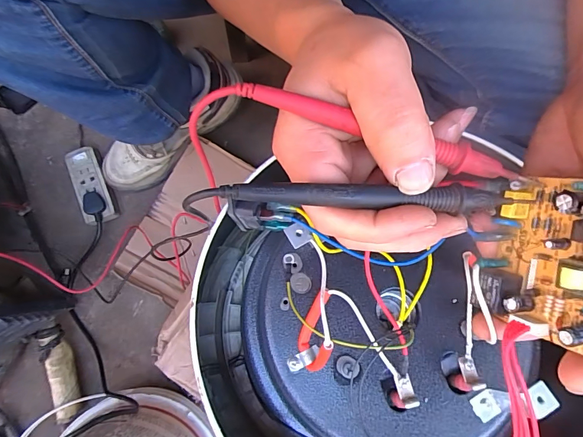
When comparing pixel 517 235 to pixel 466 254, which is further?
pixel 466 254

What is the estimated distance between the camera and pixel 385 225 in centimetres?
15.8

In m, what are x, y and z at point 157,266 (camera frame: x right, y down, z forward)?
(-0.209, 0.074, 0.575)

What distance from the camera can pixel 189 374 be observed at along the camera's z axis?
17.09 inches

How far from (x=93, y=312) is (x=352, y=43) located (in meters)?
0.626

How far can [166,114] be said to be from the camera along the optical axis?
447 millimetres

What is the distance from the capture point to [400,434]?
241 mm

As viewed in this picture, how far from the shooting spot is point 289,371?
250mm

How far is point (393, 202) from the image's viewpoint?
163mm

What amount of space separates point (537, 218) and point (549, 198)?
11 mm

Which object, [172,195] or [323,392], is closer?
[323,392]

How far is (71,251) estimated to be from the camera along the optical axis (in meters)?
0.619

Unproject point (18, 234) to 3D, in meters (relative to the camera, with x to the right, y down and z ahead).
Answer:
(-0.453, 0.026, 0.601)

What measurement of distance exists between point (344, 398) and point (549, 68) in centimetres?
24.9

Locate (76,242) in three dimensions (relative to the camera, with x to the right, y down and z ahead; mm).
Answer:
(-365, 41, 621)

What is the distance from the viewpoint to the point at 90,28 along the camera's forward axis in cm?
29.1

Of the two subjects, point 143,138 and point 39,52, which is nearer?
point 39,52

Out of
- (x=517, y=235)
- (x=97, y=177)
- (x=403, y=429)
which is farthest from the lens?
(x=97, y=177)

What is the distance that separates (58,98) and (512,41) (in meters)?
0.367

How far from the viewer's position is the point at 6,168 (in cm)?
63.3

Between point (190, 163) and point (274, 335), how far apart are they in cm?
43.0

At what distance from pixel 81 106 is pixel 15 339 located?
14.56 inches

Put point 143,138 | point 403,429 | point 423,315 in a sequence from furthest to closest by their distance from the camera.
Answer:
point 143,138, point 423,315, point 403,429
